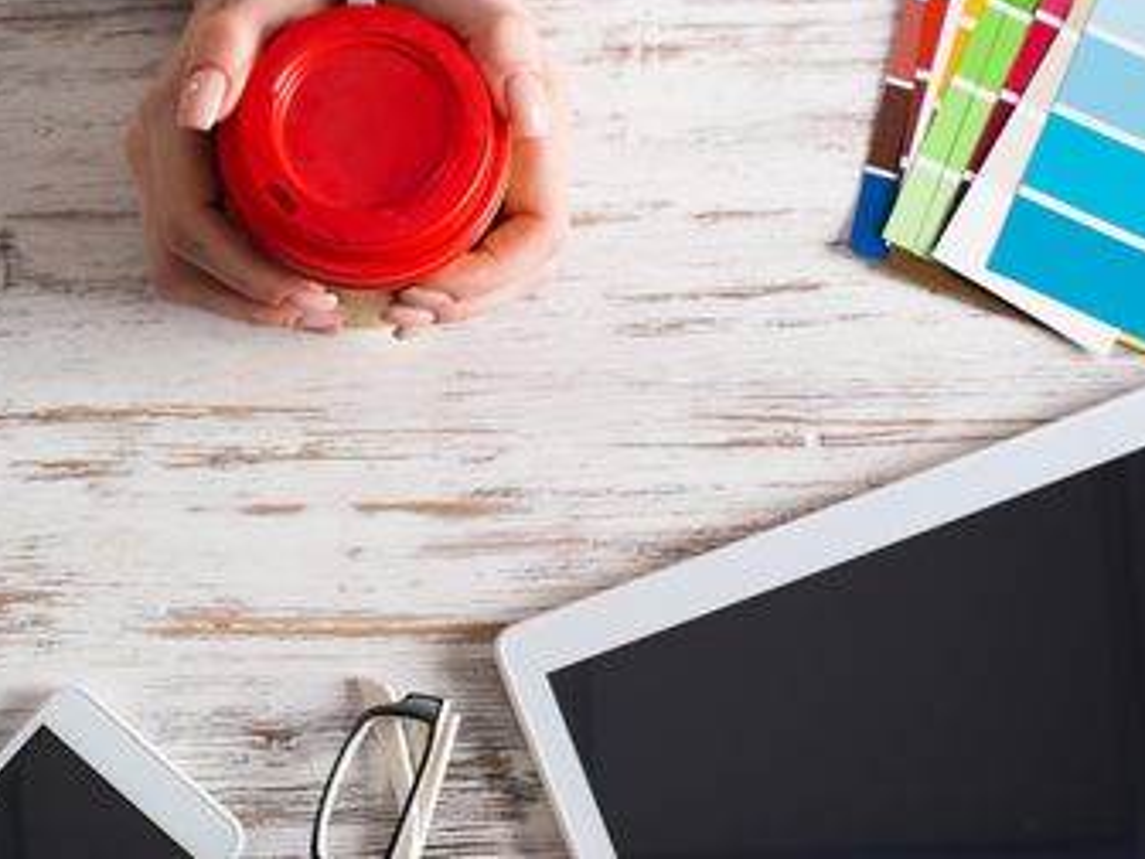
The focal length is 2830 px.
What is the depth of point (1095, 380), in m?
0.935
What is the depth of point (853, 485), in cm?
93.0
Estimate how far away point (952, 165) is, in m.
0.952
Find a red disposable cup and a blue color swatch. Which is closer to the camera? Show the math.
Red disposable cup: pixel (366, 148), depth: about 80.9 cm
Blue color swatch: pixel (1095, 274), depth: about 94.0 cm
Comparison: 80.9 < 94.0
Answer: red disposable cup
